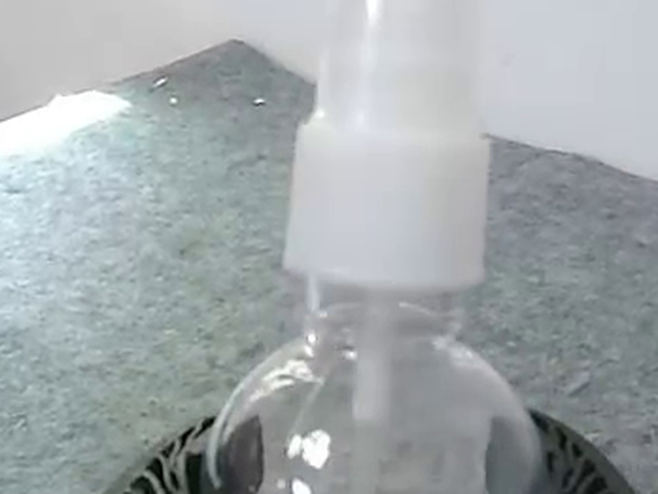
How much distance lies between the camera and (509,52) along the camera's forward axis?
511mm

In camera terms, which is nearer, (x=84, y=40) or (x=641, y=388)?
(x=641, y=388)

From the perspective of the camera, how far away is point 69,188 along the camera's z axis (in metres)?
0.514

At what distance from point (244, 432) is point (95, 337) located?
0.279 m

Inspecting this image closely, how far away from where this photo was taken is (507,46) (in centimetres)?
51.1

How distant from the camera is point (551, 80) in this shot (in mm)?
496

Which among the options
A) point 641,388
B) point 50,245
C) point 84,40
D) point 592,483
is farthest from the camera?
point 84,40

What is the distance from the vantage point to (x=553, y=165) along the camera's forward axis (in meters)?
0.489

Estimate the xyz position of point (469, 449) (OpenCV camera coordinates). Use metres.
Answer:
(0.019, 0.027, 0.113)

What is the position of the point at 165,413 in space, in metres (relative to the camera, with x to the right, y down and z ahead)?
(-0.062, 0.064, 0.336)

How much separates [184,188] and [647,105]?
265 millimetres

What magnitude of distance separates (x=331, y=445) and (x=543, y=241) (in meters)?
0.323

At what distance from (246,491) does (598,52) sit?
0.418 meters

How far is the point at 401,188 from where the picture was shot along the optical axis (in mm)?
108

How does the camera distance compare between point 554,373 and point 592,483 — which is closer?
point 592,483

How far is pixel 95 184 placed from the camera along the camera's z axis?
51.5 cm

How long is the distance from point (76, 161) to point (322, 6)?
207 millimetres

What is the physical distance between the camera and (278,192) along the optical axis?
48.2cm

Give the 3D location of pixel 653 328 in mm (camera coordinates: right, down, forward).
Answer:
(138, 35, 354)

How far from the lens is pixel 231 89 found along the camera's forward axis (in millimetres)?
621

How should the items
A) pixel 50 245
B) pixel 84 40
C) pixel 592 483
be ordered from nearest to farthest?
pixel 592 483 → pixel 50 245 → pixel 84 40

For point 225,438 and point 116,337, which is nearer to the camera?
point 225,438

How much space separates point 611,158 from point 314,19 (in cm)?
25.5
